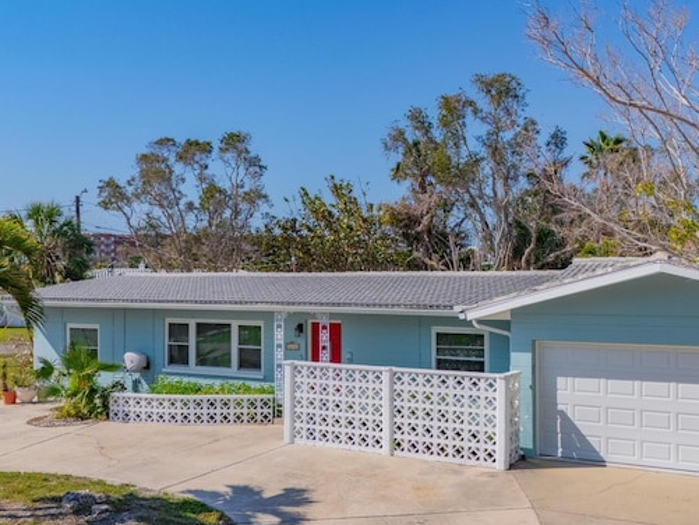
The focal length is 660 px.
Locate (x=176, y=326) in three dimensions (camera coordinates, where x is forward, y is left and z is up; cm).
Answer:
(1583, 410, -151)

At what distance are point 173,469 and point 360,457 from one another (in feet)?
9.44

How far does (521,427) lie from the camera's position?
10.5 m

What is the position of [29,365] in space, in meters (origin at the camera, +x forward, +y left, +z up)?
(18.11, 8.63, -2.78)

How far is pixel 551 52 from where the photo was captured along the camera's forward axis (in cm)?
755

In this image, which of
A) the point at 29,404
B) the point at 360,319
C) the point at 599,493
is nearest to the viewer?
the point at 599,493

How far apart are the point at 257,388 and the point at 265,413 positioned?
2.14 ft

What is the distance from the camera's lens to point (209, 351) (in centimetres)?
1552

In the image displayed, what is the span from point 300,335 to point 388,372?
4.02 metres

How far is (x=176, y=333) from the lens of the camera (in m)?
15.8

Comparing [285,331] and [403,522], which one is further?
[285,331]

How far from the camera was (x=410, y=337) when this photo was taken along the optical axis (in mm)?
13254

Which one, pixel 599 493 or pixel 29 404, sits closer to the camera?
pixel 599 493

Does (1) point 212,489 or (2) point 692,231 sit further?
(1) point 212,489

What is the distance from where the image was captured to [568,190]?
1429cm

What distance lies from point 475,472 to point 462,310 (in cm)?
275

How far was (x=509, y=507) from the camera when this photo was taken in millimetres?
8008

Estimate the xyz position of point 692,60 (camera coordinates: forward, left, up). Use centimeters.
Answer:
(777, -405, 238)

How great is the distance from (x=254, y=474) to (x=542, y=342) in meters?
4.86

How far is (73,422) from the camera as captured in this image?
45.0 feet

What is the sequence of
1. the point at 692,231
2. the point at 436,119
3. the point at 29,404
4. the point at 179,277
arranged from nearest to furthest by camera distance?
the point at 692,231
the point at 29,404
the point at 179,277
the point at 436,119

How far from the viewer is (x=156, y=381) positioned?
15.6 m

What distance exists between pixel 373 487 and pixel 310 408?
284cm
